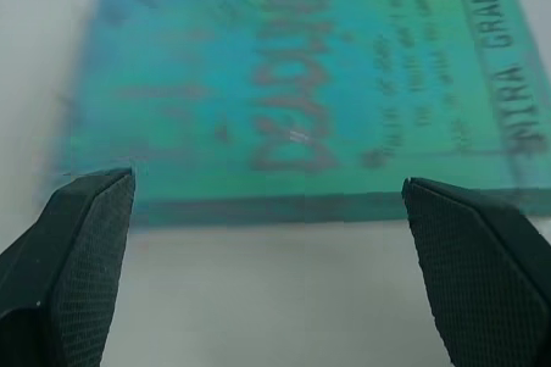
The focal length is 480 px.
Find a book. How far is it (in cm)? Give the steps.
Location: (271, 89)
Opposite edges: (73, 89), (546, 75)
Apparent span = √((546 - 73)² + (89 - 75)²) = 473 px
Actual span ≈ 23.7 cm
Depth = focal length · actual span / apparent span = 480 · 23.7 / 473 = 24.1 cm
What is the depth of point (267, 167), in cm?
21.9
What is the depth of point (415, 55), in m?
0.24
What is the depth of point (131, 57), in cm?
27.1
